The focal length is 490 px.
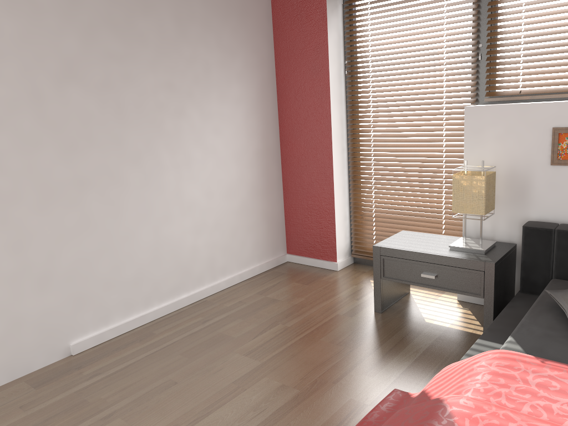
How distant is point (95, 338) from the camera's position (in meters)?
2.79

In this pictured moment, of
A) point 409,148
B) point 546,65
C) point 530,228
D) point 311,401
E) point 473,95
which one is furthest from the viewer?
point 409,148

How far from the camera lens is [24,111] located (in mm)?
2411

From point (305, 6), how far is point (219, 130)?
1.09 metres

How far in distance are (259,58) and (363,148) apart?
1023 millimetres

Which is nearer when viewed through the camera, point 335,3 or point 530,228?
point 530,228

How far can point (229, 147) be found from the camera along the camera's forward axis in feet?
11.5

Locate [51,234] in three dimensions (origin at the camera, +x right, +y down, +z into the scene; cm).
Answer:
(-121, 11, 257)

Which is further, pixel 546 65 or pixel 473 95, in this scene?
pixel 473 95

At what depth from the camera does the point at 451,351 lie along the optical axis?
2.49 meters

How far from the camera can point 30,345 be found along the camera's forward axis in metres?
2.53

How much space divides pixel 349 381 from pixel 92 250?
1.56 meters

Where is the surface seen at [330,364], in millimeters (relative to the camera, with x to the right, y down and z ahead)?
(230, 751, 2445)

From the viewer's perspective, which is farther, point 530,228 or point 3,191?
point 530,228

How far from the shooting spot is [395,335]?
2696mm

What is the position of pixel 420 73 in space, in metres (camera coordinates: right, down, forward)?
(0.91, -0.92, 3.26)

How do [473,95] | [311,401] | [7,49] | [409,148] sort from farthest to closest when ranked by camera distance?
[409,148]
[473,95]
[7,49]
[311,401]

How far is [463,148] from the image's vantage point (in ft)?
10.5

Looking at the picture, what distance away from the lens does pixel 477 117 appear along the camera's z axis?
2832 mm

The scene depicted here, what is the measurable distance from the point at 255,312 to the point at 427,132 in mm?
1687

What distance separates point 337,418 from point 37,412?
4.36ft

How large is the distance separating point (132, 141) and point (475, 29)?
218 cm

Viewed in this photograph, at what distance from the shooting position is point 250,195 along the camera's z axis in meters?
3.71
